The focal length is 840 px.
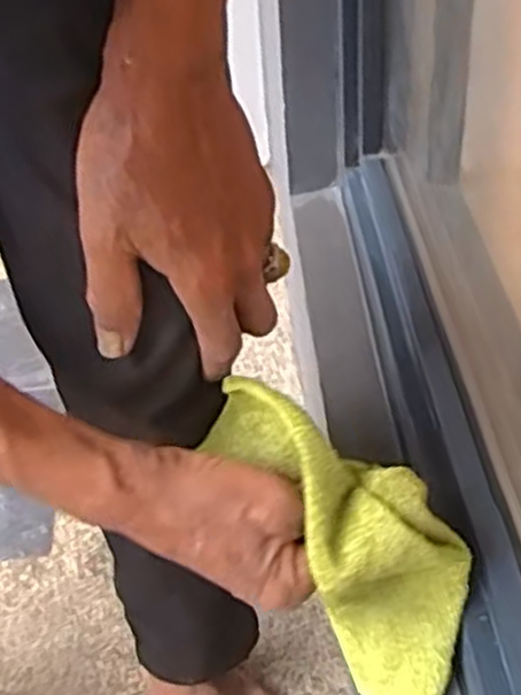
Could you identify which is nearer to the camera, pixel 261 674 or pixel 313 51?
pixel 261 674

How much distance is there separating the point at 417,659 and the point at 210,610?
0.248 m

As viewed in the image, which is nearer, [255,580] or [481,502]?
[255,580]

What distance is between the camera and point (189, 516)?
0.381 meters

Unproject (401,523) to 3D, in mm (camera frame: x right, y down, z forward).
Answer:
(68, 84, 393)

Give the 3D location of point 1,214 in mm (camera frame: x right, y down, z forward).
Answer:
(-132, -65, 468)

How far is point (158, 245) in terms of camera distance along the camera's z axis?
395mm

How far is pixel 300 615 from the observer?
794 millimetres

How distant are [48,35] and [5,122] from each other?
0.044m

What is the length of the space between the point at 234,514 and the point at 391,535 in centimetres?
7.6

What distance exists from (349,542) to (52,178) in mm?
218

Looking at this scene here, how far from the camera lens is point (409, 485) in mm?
413

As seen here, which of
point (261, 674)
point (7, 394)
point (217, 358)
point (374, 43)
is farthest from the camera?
point (374, 43)

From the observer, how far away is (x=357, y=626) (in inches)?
17.94

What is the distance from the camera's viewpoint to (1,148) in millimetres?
428

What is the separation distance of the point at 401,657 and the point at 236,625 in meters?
0.246

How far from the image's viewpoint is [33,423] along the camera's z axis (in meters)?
0.370

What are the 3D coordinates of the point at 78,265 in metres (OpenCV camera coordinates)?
(-0.084, -0.036, 0.418)

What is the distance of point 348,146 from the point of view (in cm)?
89.2

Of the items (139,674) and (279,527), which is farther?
(139,674)

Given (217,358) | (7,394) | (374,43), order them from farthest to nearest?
(374,43)
(217,358)
(7,394)

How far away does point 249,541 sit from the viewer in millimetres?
383

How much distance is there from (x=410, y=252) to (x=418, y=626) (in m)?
0.372
